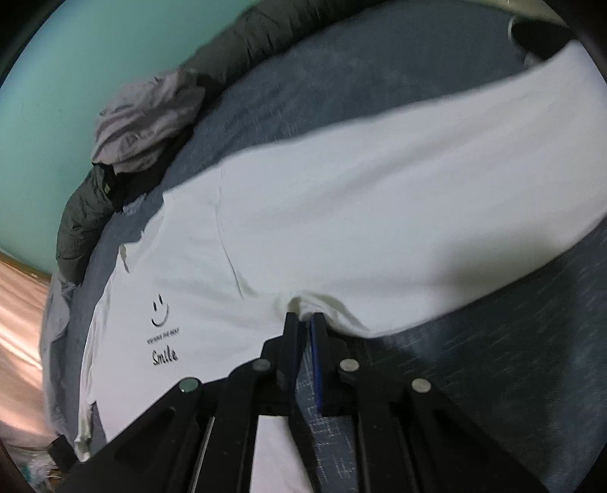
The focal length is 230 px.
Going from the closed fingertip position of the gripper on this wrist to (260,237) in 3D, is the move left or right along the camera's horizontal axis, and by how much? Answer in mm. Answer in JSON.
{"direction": "left", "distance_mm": 34}

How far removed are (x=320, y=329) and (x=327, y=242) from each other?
0.054m

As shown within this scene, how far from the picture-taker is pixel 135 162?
0.467 metres

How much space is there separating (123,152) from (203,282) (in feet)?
1.796

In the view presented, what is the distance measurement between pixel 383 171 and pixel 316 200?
0.048 metres

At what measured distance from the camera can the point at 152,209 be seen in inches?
15.63

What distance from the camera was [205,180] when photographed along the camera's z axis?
25.7cm

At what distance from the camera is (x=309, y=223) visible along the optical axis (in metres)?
0.149

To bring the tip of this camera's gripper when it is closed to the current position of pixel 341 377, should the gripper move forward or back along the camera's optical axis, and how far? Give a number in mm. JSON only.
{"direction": "back", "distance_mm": 57}

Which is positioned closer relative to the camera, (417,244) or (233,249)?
(417,244)

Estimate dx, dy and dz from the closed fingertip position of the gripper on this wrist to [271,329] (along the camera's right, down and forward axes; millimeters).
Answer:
(-21, 5, 4)

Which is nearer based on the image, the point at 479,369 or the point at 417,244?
the point at 479,369

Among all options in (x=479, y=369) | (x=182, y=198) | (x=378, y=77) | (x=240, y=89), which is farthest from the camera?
(x=240, y=89)

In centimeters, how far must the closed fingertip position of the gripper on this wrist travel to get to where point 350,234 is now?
5.6

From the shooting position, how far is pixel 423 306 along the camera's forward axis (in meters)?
0.099

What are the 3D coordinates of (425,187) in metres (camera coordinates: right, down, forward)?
(0.069, -0.041, 0.115)

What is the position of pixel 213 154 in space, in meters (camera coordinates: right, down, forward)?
(-0.145, -0.168, 0.325)

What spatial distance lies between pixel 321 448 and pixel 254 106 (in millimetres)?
446

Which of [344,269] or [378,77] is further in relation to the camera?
[378,77]

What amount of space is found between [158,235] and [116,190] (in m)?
0.475

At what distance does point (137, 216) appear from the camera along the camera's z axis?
449mm

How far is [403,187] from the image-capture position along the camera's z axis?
12.2cm

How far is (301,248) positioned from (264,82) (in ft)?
1.441

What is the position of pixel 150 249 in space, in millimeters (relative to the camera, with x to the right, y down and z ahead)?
(-228, -15, 292)

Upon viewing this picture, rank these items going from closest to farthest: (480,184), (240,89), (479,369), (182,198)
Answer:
1. (479,369)
2. (480,184)
3. (182,198)
4. (240,89)

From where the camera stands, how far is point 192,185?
27.5cm

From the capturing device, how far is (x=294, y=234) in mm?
152
